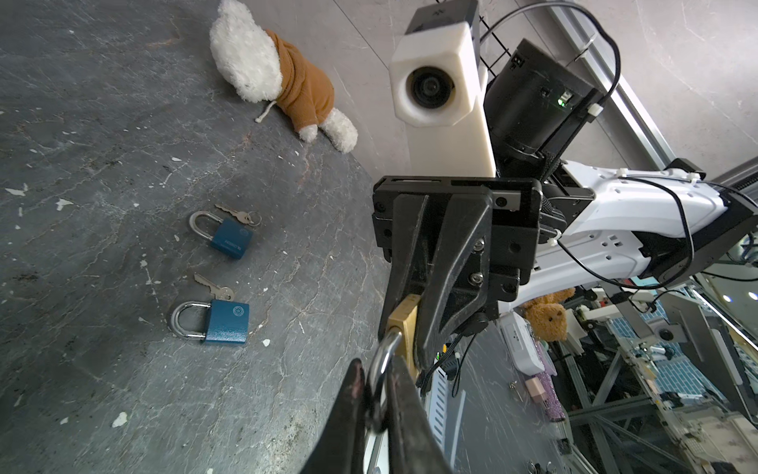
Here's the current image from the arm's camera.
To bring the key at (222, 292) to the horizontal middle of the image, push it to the right.
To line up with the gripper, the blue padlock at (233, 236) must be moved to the right in this image.
